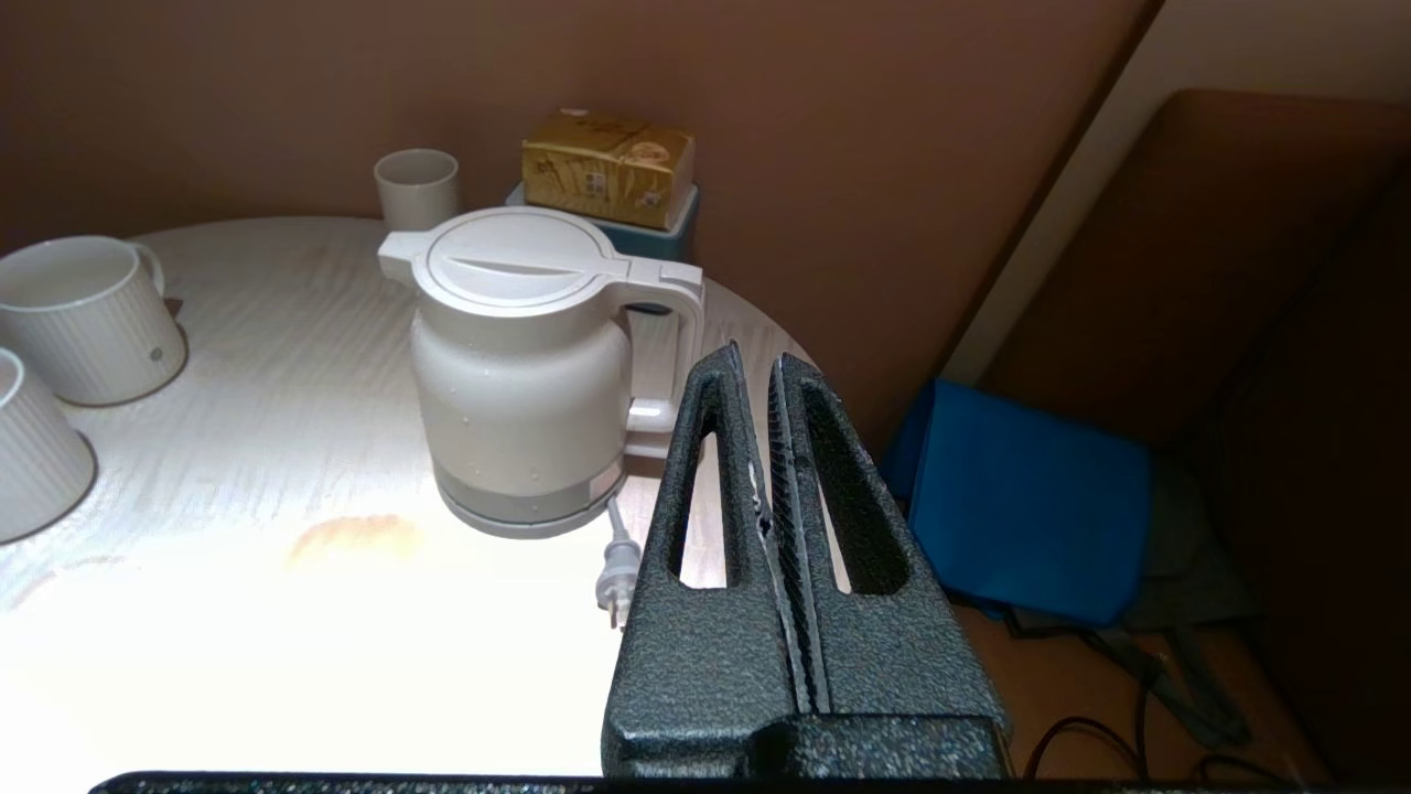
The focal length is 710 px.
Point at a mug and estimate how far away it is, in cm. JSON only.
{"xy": [85, 318], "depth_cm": 49.3}
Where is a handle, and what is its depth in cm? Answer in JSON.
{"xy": [664, 282], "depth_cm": 40.8}
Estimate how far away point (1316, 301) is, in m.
0.724
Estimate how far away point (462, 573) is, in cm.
47.4
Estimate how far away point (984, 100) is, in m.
0.679
